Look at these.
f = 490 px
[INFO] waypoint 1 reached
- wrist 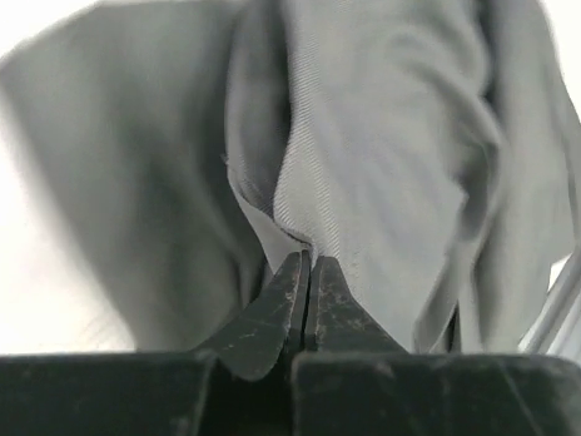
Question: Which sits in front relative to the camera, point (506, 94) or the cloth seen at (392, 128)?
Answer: The cloth seen at (392, 128).

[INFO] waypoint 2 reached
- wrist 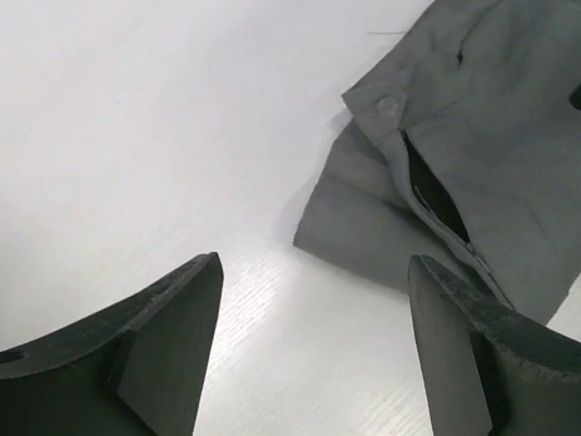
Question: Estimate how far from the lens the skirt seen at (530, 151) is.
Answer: Roughly 34.7 cm.

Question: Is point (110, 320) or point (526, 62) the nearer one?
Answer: Point (110, 320).

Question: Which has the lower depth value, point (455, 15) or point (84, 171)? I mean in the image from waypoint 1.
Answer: Point (84, 171).

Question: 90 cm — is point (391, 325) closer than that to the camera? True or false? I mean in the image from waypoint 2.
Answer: True.

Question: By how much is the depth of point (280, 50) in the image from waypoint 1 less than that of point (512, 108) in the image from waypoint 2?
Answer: 12.1 cm.

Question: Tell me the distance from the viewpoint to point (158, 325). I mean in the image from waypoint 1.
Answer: Roughly 25.1 cm.

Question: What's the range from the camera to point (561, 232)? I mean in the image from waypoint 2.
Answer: Roughly 33.6 cm.

